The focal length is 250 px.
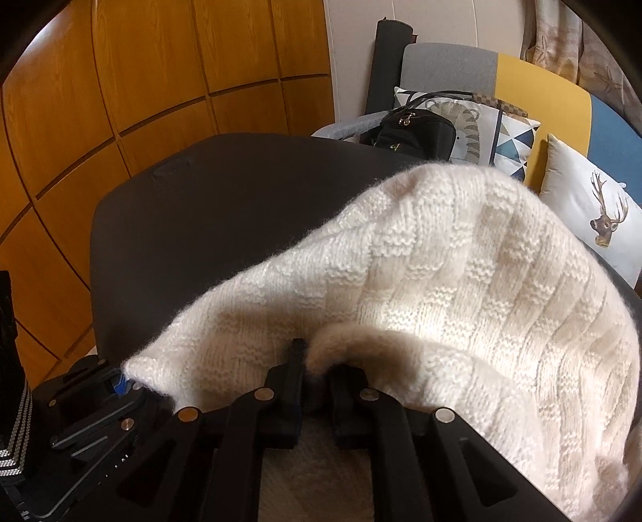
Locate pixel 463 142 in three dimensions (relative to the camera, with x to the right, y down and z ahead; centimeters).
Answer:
(44.3, -41.9, 56.0)

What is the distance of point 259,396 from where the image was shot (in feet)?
0.254

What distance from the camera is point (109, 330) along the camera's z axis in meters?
0.188

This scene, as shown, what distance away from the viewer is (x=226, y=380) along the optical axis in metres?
0.103

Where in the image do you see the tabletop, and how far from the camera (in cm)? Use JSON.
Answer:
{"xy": [200, 221], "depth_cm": 30.3}

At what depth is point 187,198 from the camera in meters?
0.364

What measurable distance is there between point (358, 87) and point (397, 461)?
4.897ft

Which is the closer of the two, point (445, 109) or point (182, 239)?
point (182, 239)

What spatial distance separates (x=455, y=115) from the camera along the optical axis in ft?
1.778

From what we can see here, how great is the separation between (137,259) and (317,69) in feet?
4.343

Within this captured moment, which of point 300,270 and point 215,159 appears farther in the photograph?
point 215,159

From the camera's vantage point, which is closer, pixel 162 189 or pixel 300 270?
pixel 300 270

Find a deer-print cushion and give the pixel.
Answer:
(594,209)

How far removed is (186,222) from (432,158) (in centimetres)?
61.8

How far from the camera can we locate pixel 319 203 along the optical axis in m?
0.293

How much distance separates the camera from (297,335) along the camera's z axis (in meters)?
0.116

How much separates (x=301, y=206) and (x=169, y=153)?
78.4 centimetres

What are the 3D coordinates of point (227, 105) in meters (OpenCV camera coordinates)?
(-0.364, -0.726, 0.780)

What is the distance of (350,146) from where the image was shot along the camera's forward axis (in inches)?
17.66
